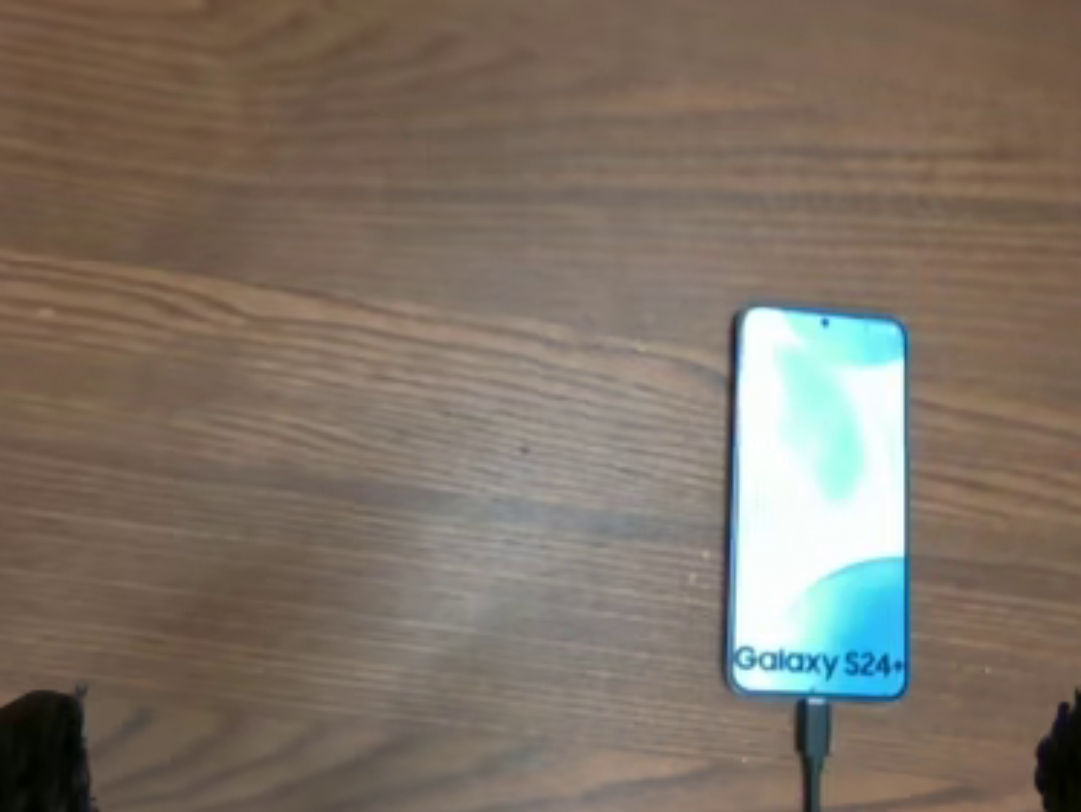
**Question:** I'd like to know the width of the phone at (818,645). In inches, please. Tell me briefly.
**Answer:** A grasp on the phone at (818,645) requires a jaw opening of about 2.9 in.

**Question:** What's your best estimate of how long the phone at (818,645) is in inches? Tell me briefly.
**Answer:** The span of the phone at (818,645) along its longest direction is 6.1 in.

